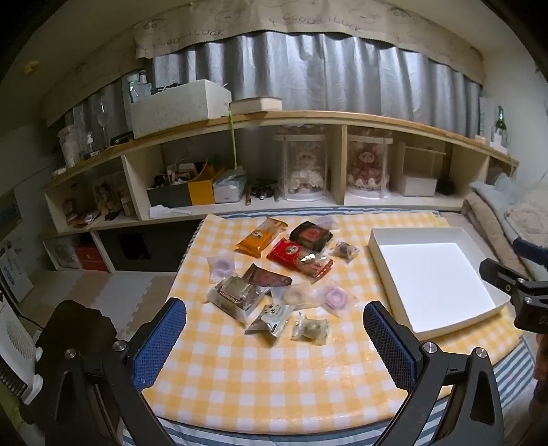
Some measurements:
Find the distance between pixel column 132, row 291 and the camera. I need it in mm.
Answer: 702 millimeters
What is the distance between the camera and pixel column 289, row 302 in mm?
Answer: 354 millimeters
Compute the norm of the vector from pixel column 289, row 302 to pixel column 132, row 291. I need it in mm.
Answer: 694 millimeters
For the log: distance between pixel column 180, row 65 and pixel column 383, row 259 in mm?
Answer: 1005 millimeters
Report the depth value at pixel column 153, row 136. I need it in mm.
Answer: 502 millimeters
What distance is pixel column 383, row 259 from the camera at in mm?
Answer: 372 millimeters
